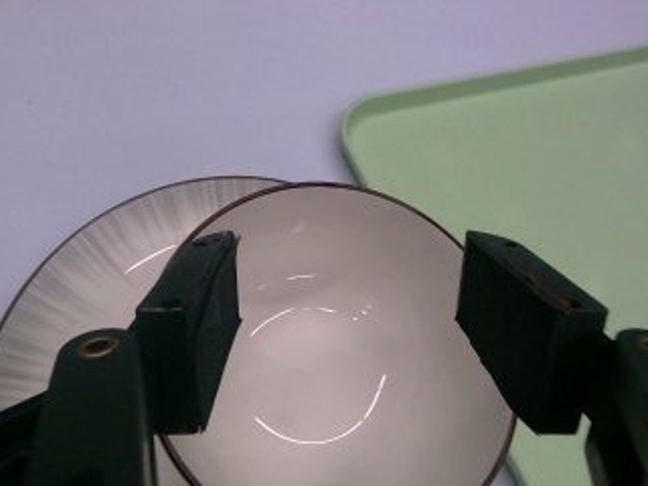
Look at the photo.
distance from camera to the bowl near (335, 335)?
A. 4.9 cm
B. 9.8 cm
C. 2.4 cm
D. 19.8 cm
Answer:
D
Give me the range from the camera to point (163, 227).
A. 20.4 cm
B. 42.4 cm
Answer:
A
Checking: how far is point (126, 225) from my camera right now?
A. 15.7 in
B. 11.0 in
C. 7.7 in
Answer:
C
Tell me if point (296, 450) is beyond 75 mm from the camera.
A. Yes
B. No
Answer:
A
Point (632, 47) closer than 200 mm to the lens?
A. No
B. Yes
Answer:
A
